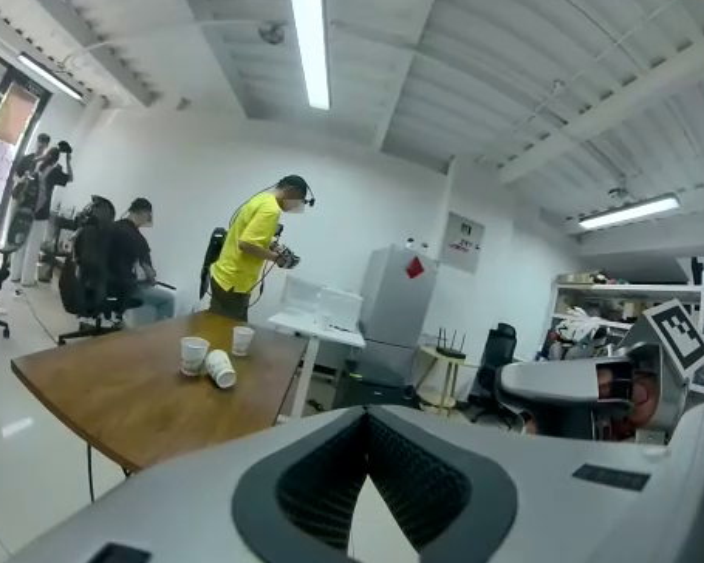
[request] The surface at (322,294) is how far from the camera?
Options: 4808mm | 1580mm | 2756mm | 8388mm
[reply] 1580mm
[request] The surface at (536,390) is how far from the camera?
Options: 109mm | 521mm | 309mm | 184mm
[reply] 109mm
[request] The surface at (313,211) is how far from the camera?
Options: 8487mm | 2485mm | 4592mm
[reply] 2485mm
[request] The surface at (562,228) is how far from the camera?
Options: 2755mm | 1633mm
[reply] 2755mm
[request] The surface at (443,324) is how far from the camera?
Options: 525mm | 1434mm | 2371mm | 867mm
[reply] 2371mm
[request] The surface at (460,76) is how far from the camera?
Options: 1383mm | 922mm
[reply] 1383mm
